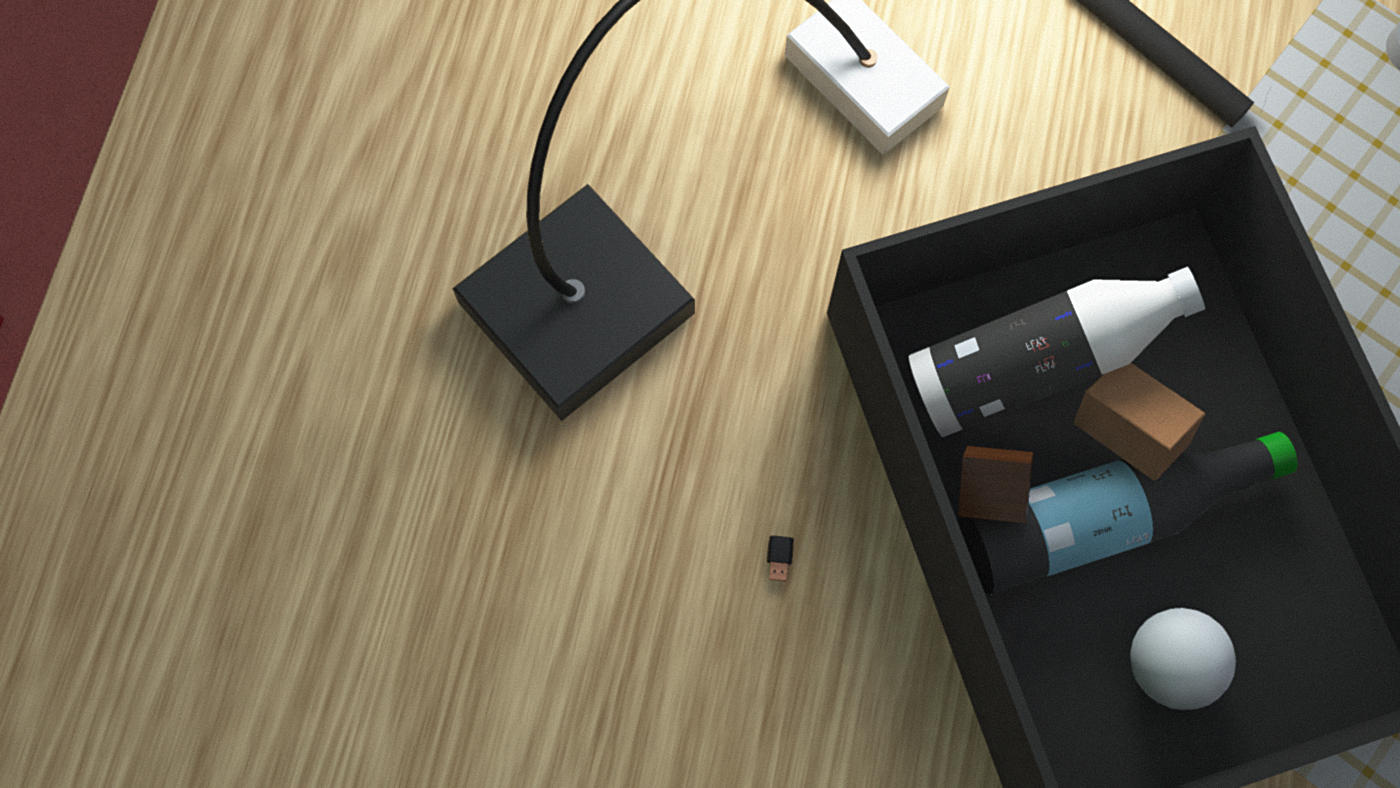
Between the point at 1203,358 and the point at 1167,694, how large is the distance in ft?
0.85

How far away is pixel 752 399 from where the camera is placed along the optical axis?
1107 mm

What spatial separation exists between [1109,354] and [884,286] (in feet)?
0.56

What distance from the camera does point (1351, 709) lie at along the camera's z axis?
1.04 metres

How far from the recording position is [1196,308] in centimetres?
99.8

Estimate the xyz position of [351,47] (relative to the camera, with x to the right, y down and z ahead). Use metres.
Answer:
(-0.273, -0.271, 1.192)

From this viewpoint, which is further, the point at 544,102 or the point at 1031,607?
the point at 544,102

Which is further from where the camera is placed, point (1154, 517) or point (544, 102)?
point (544, 102)

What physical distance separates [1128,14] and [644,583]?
57.4 cm

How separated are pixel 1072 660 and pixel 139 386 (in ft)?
2.27

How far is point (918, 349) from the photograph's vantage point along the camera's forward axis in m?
1.12

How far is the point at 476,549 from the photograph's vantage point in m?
1.07

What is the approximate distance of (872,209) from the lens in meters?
1.15

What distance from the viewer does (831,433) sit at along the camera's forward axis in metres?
1.10

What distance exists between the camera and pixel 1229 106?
3.789 ft

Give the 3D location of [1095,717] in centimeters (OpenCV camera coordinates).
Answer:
(26.9, 22.0, 103.6)

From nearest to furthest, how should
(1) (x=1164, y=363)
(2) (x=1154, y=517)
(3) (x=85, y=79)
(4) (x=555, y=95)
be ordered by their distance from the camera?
(4) (x=555, y=95), (2) (x=1154, y=517), (1) (x=1164, y=363), (3) (x=85, y=79)

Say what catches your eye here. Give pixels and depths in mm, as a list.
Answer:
- plug (779, 556): 1062 mm
- box (1138, 419): 1005 mm
